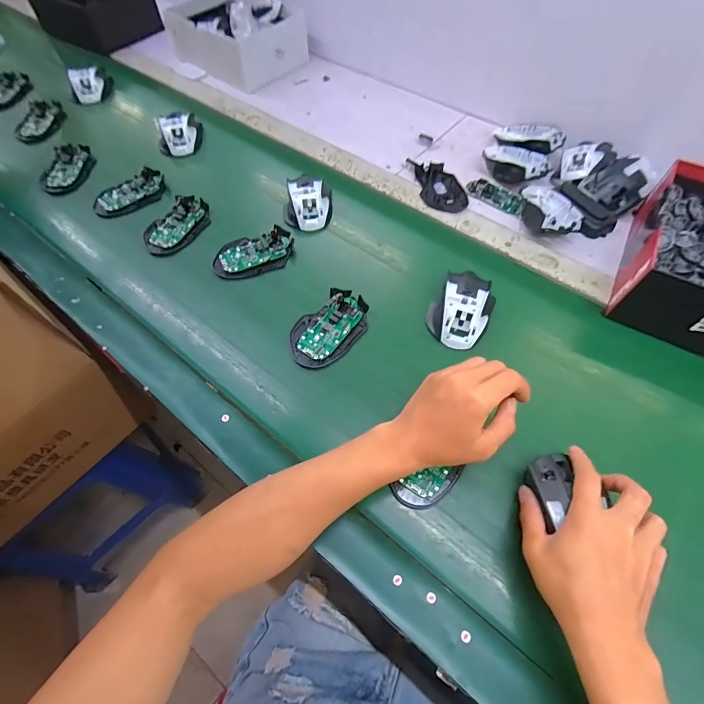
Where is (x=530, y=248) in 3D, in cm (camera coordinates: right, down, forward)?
(26.3, -15.2, 54.5)

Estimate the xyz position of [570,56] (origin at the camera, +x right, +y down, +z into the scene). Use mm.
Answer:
(417, -564, 706)

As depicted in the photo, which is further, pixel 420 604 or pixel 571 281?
pixel 571 281

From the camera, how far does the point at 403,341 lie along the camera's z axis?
464mm

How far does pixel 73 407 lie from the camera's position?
22.50 inches

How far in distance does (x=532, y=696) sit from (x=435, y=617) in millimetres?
85

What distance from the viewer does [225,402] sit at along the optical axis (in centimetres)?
43.0

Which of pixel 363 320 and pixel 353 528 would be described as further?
pixel 363 320

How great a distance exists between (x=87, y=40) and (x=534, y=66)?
939mm

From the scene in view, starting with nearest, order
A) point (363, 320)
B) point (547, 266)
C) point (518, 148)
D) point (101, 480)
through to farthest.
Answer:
point (363, 320) < point (547, 266) < point (518, 148) < point (101, 480)

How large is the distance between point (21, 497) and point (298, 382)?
1.717 ft

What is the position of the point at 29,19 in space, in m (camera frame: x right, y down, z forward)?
(-0.930, -0.961, 1.069)

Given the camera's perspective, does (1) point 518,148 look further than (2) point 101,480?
No

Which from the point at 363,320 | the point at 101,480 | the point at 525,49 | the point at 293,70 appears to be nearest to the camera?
the point at 363,320

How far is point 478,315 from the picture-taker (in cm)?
45.1

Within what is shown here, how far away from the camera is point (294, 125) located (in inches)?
28.02

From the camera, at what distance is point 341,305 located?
47.5 cm

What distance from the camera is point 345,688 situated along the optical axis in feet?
1.387

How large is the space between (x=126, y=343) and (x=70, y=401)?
18.7cm

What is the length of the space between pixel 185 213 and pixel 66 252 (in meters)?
0.177

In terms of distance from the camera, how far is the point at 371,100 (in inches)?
29.72

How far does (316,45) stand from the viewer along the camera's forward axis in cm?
81.1

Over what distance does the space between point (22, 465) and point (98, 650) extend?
439mm
